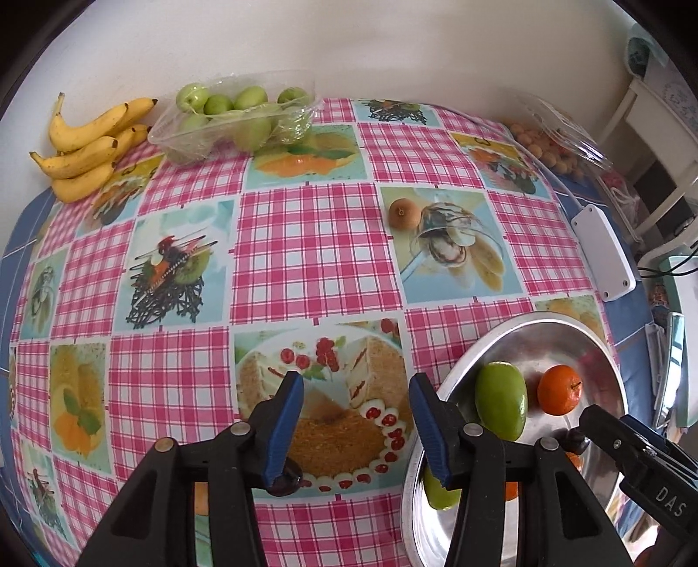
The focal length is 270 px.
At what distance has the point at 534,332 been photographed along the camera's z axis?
16.4 cm

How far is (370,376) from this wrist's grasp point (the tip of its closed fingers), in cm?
4.2

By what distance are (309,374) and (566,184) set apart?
45.1 centimetres

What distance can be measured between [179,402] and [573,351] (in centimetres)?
31.4

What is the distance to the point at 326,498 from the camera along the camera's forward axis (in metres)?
0.14

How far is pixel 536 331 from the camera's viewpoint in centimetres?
16.4

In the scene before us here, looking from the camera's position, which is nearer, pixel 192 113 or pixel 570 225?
pixel 192 113

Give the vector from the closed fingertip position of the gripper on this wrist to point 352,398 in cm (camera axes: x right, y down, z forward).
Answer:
(-0.1, 2.4, 3.4)

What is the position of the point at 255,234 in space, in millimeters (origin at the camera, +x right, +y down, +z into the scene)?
(-79, -59, 200)

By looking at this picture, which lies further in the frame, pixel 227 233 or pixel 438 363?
pixel 227 233

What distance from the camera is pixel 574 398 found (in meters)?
0.14

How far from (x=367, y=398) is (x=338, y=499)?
7.2 centimetres

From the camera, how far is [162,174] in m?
0.22

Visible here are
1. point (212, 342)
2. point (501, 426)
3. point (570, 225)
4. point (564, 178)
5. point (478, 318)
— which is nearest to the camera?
point (501, 426)

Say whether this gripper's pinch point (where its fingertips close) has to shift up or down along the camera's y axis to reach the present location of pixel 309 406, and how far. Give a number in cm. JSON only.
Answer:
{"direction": "down", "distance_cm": 2.9}

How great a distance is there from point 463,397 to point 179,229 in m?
0.27

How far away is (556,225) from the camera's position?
244mm

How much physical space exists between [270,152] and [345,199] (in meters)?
0.11

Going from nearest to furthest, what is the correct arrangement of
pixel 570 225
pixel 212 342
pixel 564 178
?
1. pixel 212 342
2. pixel 570 225
3. pixel 564 178

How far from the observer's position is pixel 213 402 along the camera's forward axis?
15.4 cm

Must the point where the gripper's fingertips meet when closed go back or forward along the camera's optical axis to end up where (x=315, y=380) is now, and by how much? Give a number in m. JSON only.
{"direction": "forward", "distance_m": 0.036}

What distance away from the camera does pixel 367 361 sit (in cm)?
17.3

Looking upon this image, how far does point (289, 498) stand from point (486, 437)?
135 millimetres

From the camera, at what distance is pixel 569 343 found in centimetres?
16.9

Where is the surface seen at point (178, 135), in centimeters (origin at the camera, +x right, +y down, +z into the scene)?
(-16.7, -16.3, 17.5)

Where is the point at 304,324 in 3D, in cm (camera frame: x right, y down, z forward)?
(-3.3, 1.2, 17.8)

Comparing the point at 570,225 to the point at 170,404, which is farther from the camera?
the point at 570,225
